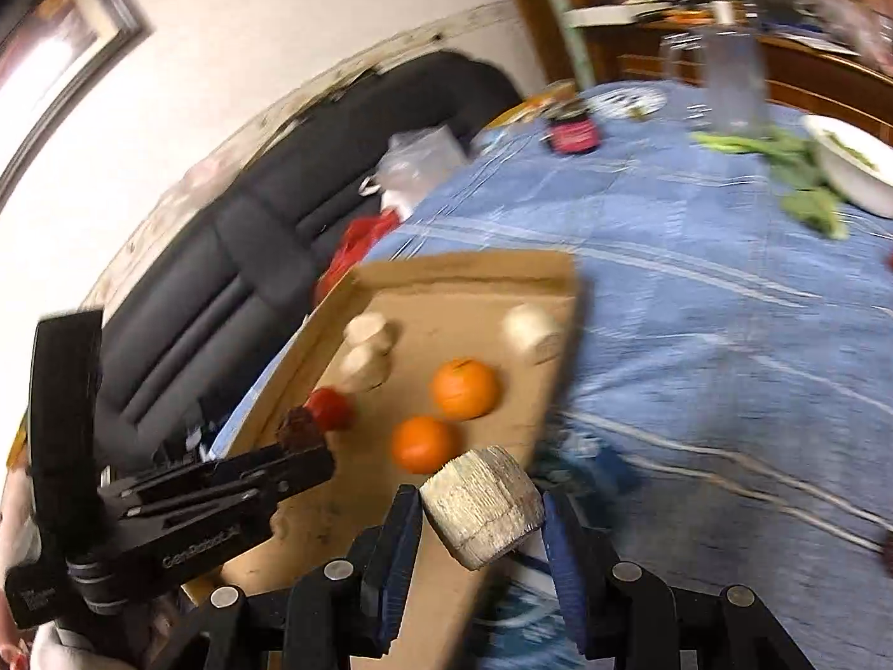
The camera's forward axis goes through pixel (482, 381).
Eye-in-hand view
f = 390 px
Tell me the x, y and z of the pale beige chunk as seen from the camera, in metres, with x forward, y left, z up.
(0.104, -0.001, -0.033)

